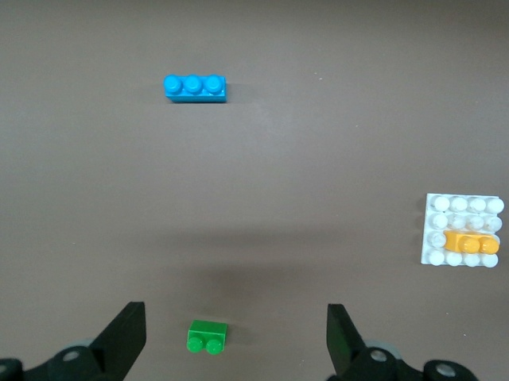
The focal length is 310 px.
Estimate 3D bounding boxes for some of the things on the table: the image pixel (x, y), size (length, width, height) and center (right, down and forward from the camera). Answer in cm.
- blue toy brick: [191, 88]; [9.4, 3.5, 5.6]; [-9.1, -16.0, 49.7] cm
- green toy brick: [210, 336]; [6.3, 3.0, 6.2]; [-8.1, 24.9, 52.5] cm
- white toy brick plate: [459, 229]; [12.4, 12.4, 5.6]; [36.3, 7.1, 51.8] cm

